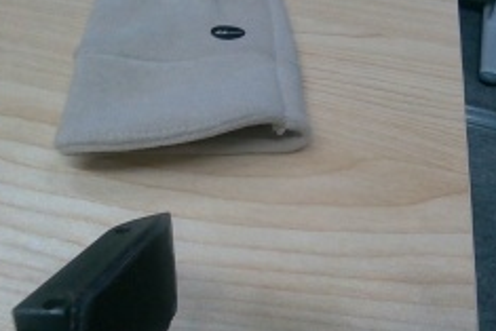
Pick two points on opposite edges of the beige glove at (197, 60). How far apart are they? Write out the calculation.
Real span: about 8.7 cm
Opposite edges: (77, 60), (296, 60)
Apparent span = 296 - 77 = 219 px
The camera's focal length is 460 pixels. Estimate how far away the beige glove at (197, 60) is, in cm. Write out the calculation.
Distance from the camera = focal length * real span / apparent span = 460 * 8.7 / 219 = 18.3 cm
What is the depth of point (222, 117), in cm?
15.4
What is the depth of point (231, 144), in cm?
17.1
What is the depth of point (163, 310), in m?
0.09
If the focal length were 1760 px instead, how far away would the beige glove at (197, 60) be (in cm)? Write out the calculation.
Distance from the camera = focal length * real span / apparent span = 1760 * 8.7 / 219 = 69.9 cm
